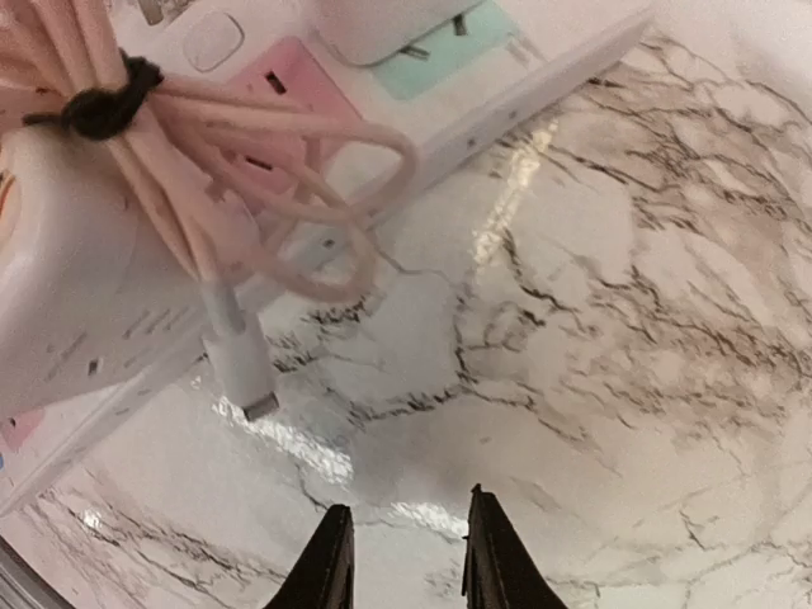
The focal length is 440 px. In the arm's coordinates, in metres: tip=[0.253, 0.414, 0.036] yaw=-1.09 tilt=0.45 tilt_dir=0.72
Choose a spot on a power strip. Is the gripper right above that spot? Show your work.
Power strip: at (486, 70)
Spot straight below the gripper: (410, 475)
Gap right in the image ≈ 0.021 m
Gap up in the image ≈ 0.102 m
Image right, in the arm's axes = (cos(yaw), sin(yaw)) = (cos(-1.09), sin(-1.09)) = (0.462, -0.887)
Image up, in the arm's axes = (-sin(yaw), cos(yaw)) = (0.887, 0.462)
Move = gap right * image right + gap up * image up = 0.021 * (0.462, -0.887) + 0.102 * (0.887, 0.462) = (0.100, 0.028) m
Target = tip + move = (0.253, 0.414) + (0.100, 0.028) = (0.353, 0.442) m
Distance to move = sqrt(0.100^2 + 0.028^2) = 0.104 m
Lined up (within 0.02 m)? 0.104 >= 0.02, so no
